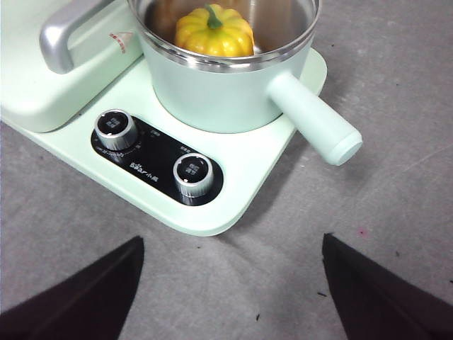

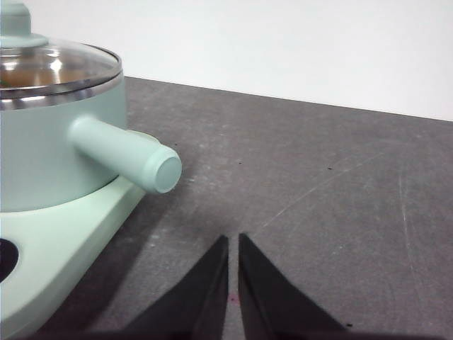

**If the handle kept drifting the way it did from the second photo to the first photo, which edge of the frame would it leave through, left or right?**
right

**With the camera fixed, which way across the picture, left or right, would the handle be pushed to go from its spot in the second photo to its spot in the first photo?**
right

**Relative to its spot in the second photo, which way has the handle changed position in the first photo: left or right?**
right

